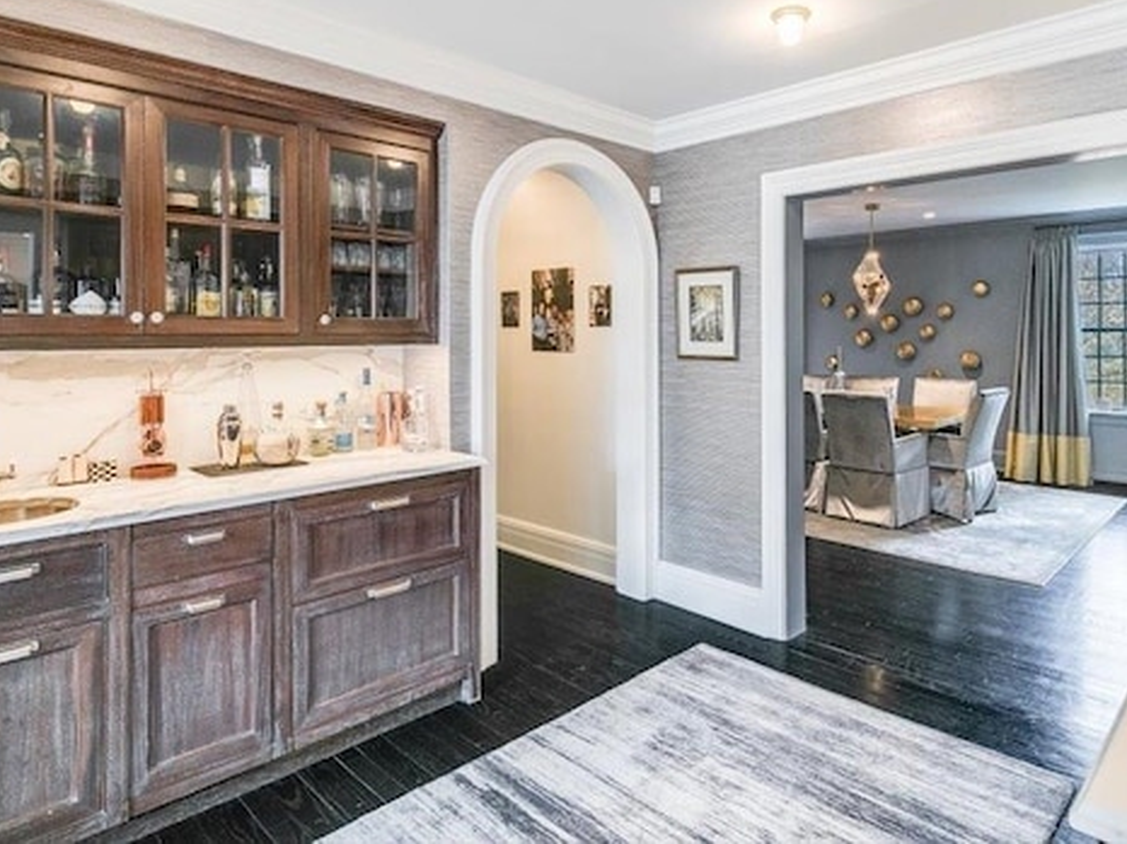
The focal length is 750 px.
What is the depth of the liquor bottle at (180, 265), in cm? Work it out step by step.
Endpoints: (179, 225), (178, 314)
Real size ≈ 29.8 cm
Apparent size = √((179 − 178)² + (314 − 225)²) = 89 px
Distance = focal length × real size ÷ apparent size = 750 × 29.8 ÷ 89 = 251.1 cm
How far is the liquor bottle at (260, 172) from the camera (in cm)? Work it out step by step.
Endpoints: (256, 133), (258, 220)
Real size ≈ 31.3 cm
Apparent size = √((258 − 256)² + (220 − 133)²) = 87 px
Distance = focal length × real size ÷ apparent size = 750 × 31.3 ÷ 87 = 269.8 cm
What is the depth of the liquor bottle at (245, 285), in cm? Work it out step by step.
Endpoints: (244, 260), (243, 318)
Real size ≈ 20.3 cm
Apparent size = √((244 − 243)² + (318 − 260)²) = 58 px
Distance = focal length × real size ÷ apparent size = 750 × 20.3 ÷ 58 = 262.5 cm
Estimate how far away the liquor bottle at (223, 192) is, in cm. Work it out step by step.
Endpoints: (222, 168), (222, 216)
Real size ≈ 16.4 cm
Apparent size = 216 − 168 = 48 px
Distance = focal length × real size ÷ apparent size = 750 × 16.4 ÷ 48 = 256.2 cm
